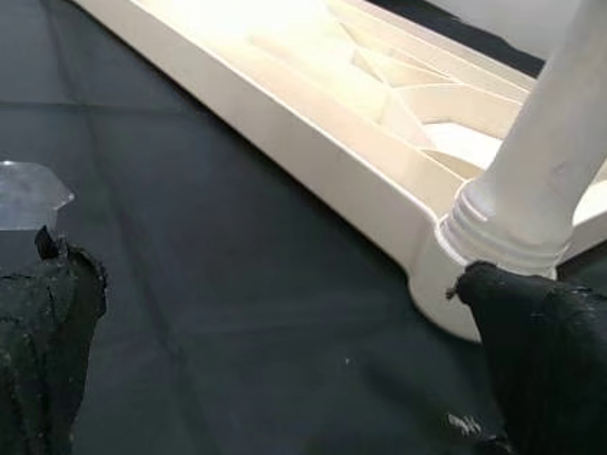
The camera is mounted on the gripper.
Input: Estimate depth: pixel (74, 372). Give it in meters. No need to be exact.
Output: Approximately 0.08 meters
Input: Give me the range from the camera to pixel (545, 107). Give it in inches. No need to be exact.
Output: Approximately 9 inches
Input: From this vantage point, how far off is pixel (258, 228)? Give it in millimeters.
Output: Approximately 307 millimeters
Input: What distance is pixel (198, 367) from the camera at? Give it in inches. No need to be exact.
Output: Approximately 9 inches
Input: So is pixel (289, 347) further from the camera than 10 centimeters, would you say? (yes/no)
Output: Yes
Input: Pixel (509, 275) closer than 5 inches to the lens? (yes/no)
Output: Yes
